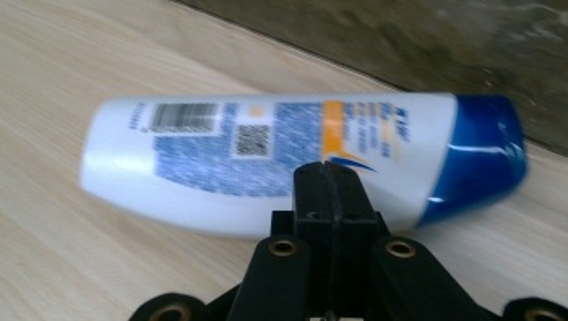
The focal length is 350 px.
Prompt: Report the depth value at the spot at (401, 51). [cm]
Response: 15.5

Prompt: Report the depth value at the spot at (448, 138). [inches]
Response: 4.9

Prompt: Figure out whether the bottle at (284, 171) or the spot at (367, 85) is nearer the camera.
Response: bottle at (284, 171)

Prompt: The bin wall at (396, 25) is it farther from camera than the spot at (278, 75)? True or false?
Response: false

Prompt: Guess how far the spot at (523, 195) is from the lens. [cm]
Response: 14.7

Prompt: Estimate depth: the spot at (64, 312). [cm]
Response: 14.7

